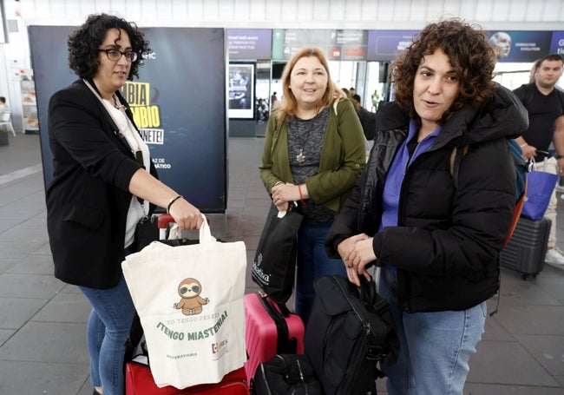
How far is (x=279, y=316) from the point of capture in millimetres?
2068

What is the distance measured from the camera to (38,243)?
4.36 m

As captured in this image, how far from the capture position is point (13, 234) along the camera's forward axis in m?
4.61

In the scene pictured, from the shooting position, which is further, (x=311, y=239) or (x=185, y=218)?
(x=311, y=239)

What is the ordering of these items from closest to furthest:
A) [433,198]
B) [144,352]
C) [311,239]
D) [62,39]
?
1. [433,198]
2. [144,352]
3. [311,239]
4. [62,39]

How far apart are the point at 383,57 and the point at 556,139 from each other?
8.32 m

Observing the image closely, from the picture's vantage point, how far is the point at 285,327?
6.60 ft

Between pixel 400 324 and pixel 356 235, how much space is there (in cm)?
43

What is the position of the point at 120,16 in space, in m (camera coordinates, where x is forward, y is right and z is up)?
(1.87, -0.73, 0.81)

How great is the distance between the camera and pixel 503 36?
439 inches

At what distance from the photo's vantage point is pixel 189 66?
408cm

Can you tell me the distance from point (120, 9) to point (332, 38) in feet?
19.3

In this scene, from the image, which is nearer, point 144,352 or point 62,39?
point 144,352

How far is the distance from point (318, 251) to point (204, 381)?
993mm

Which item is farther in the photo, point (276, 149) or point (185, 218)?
point (276, 149)

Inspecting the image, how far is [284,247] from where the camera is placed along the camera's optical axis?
2.06 meters

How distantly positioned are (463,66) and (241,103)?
40.8 feet

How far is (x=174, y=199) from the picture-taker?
4.66ft

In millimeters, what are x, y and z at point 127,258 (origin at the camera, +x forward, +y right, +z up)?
(1234, -460, -181)

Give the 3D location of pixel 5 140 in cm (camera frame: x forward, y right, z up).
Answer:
(1163, -777, 161)

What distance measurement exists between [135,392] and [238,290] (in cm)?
52

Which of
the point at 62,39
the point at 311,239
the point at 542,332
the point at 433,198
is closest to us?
the point at 433,198

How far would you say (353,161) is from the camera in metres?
2.14
